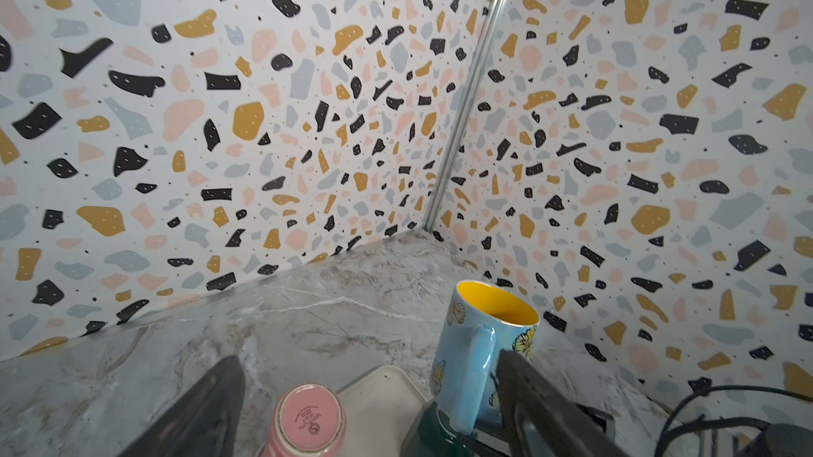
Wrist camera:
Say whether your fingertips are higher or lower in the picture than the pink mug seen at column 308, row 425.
In the picture, the fingertips appear higher than the pink mug seen at column 308, row 425.
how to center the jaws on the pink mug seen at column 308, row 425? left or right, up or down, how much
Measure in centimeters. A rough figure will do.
Move 7 cm to the left and 28 cm down to align with the pink mug seen at column 308, row 425.
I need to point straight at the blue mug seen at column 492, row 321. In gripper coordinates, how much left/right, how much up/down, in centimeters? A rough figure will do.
To center the blue mug seen at column 492, row 321 on the tool axis, the gripper moves 11 cm to the right and 13 cm down.
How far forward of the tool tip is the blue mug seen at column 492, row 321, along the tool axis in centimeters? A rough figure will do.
Approx. 14 cm.
